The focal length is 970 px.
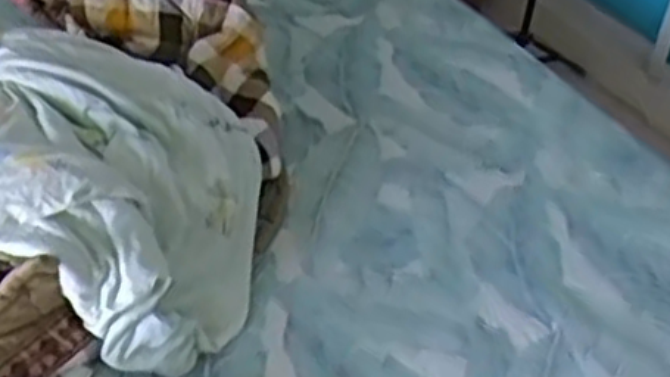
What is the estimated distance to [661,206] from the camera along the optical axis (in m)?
1.743

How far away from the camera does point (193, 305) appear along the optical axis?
140.0 cm

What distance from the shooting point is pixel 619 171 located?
5.840ft

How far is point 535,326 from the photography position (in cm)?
148.4

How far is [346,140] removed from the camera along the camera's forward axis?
1730mm

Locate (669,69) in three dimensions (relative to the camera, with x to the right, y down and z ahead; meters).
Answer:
(0.797, -0.282, 2.326)

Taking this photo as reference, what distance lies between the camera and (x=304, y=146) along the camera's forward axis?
1.756 m

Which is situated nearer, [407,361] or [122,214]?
[122,214]

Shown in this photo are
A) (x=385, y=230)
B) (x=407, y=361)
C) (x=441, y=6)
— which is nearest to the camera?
(x=407, y=361)

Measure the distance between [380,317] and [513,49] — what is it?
2.561 ft

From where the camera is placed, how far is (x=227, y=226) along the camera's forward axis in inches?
56.82

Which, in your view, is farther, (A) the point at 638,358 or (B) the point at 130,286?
(A) the point at 638,358

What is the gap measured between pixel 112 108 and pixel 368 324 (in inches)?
19.66

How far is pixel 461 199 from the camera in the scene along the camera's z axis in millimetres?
1775

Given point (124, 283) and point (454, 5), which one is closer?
point (124, 283)

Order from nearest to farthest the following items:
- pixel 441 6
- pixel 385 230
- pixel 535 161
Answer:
pixel 385 230, pixel 535 161, pixel 441 6

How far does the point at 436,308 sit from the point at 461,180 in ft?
1.113

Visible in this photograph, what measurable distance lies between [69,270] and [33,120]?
0.262 metres

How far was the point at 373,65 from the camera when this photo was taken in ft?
6.365

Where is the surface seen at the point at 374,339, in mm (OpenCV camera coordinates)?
(60, 226, 1457)

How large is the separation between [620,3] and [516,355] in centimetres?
137.9

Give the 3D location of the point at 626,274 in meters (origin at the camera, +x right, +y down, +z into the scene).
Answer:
(0.484, 0.143, 1.618)

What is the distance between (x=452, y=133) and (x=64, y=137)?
0.773m
